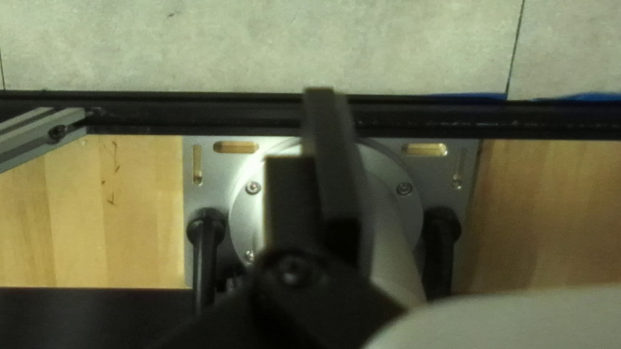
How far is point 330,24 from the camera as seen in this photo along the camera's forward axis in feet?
1.596

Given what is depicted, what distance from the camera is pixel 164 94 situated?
503 mm

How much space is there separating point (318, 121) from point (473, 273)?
49.1 cm

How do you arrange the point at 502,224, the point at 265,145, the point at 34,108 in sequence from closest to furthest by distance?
the point at 34,108, the point at 265,145, the point at 502,224

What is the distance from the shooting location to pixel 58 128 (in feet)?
1.590

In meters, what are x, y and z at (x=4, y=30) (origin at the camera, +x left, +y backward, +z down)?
(0.180, -0.470, -0.084)

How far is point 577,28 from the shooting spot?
0.501m

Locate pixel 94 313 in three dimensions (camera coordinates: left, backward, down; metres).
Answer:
(0.302, -1.158, 0.192)

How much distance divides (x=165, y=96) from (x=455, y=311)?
437 millimetres

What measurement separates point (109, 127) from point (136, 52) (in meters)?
0.051

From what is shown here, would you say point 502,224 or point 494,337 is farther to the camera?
point 502,224

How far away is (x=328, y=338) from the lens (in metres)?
0.099

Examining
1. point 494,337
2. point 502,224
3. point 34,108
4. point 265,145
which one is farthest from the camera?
point 502,224

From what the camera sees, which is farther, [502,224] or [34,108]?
[502,224]

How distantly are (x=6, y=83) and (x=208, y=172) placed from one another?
13.8cm

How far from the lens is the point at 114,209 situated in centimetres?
55.0

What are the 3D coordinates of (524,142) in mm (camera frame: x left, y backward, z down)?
(-135, -546, -22)

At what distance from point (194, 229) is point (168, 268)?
0.050m

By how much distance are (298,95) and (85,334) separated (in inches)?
28.77

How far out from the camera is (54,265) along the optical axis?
1.876 feet

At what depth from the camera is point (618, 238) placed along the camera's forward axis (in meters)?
0.598

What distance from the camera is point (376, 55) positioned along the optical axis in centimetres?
50.0
